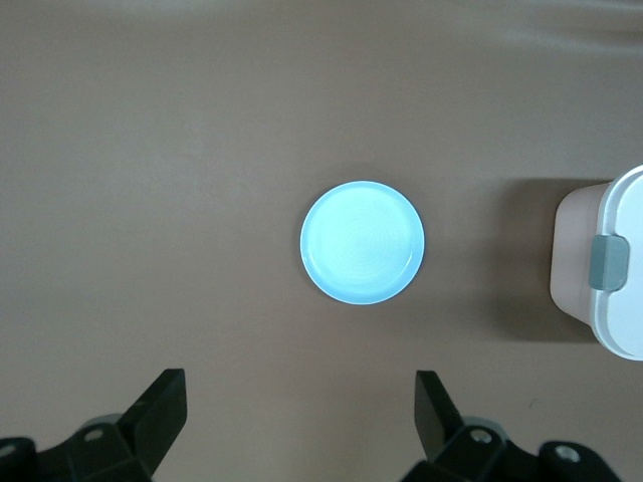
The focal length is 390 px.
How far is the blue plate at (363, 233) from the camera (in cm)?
58.8
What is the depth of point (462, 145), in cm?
59.2
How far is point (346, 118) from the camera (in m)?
0.59
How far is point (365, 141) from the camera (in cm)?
59.0
